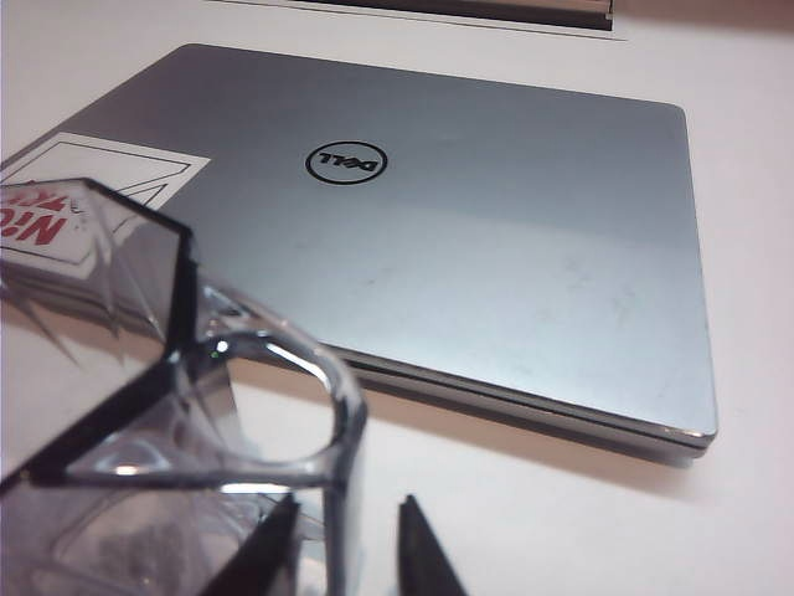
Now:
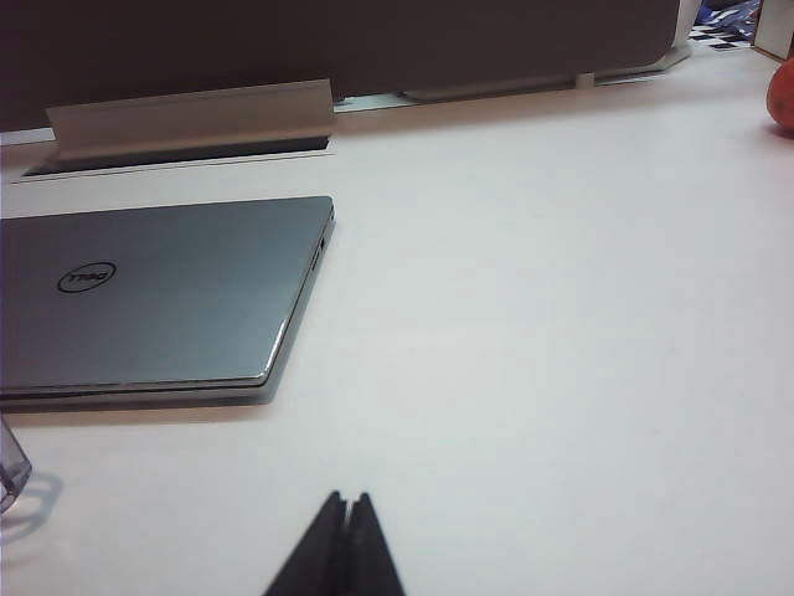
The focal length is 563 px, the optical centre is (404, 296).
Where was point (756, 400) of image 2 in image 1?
out of view
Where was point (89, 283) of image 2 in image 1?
[353, 174]
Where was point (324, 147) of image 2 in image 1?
[607, 27]
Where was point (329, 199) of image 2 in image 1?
[678, 111]
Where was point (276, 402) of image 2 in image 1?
[701, 472]
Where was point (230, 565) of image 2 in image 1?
out of view
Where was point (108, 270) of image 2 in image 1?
[375, 157]
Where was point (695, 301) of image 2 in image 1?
out of view
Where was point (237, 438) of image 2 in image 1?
[652, 532]
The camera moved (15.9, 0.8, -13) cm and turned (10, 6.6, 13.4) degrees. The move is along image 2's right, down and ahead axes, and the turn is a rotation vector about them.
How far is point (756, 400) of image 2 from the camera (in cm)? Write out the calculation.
Match in image 1: out of view, so can't triangulate
Depth by eye ≈ 27.7 cm
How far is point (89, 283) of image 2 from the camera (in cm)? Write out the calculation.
Match in image 1: (353, 174)
Lens distortion: small
Corrected for the turn = (353, 174) rotated by (-10, -6.6, -13.4) degrees = (273, 295)
Shift in x = 273 − 89 = 184 px
Pixels from centre = 273 − 404 = -131 px
Depth = (focal length × move right − pixels from centre × move ahead) / shift = (563 × 15.9 − (-131) × (-13)) / 184 = (8951.7 − 1703) / 184 = 7248.7 / 184 = 39.4 cm
